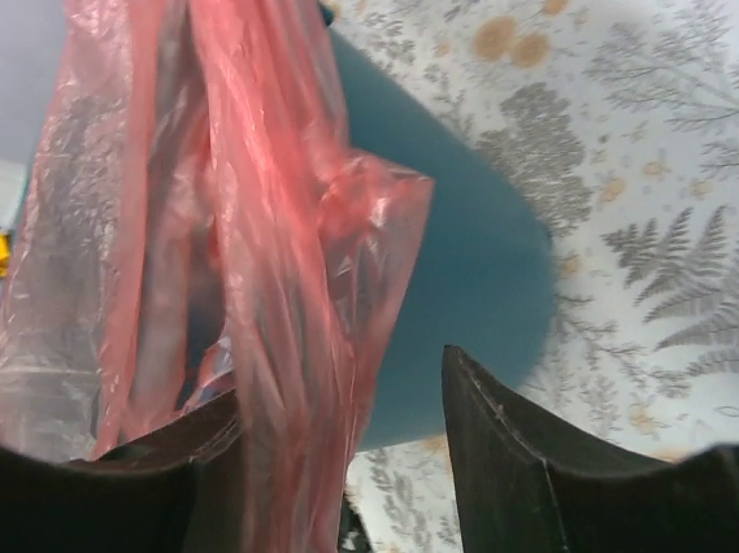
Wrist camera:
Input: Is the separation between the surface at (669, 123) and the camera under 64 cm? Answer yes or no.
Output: Yes.
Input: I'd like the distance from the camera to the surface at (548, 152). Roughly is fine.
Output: 38 cm.
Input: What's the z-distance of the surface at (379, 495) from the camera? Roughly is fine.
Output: 43 cm.
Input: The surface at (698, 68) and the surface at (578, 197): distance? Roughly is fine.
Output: 11 cm.
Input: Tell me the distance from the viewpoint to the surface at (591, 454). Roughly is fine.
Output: 7 cm.
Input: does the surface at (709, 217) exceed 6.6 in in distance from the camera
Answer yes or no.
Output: Yes.
